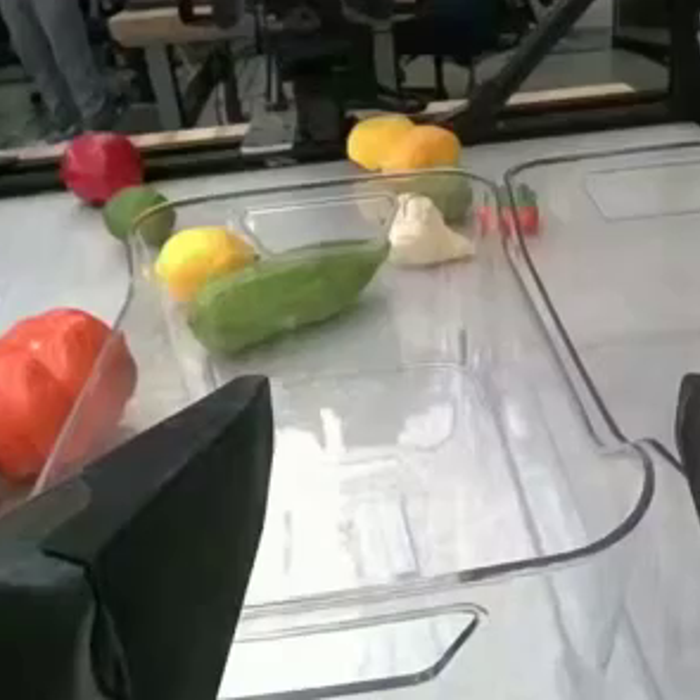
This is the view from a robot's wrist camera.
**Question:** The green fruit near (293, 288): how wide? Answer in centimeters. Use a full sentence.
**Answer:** The breadth of the green fruit near (293, 288) is about 4.3 centimeters.

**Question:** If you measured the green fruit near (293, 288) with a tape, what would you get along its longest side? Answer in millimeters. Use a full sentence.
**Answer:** Physically, the green fruit near (293, 288) is about 124 millimeters in length.

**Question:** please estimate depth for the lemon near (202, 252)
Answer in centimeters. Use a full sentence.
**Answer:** The lemon near (202, 252) lies at roughly 47.3 centimeters from the camera.

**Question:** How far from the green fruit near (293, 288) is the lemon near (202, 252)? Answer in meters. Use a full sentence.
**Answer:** Between the lemon near (202, 252) and the green fruit near (293, 288), the distance is 0.069 meters.

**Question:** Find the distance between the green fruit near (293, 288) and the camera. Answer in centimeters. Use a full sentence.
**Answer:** Along the camera's viewing axis, the green fruit near (293, 288) is 44.5 centimeters out.

